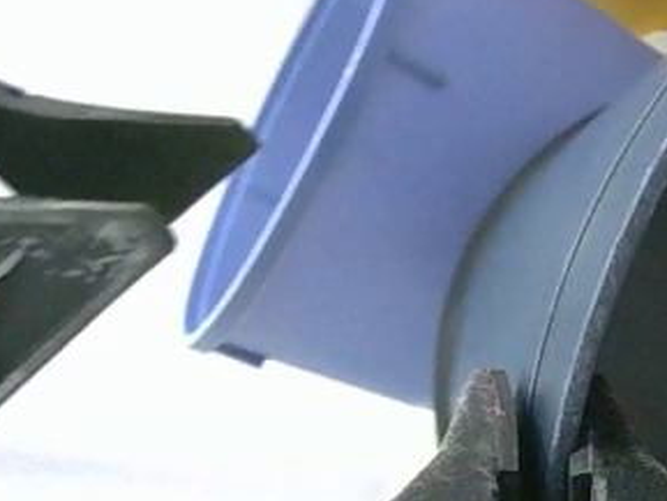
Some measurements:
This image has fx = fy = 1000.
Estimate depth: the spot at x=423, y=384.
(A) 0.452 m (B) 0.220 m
A
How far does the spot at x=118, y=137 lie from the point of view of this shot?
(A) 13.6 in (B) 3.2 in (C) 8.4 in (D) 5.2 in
A
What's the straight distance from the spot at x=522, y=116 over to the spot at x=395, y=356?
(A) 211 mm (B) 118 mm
B
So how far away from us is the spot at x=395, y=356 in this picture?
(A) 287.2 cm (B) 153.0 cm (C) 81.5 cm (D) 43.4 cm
D
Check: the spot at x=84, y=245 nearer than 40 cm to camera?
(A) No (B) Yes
B
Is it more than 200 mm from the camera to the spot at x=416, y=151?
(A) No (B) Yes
B
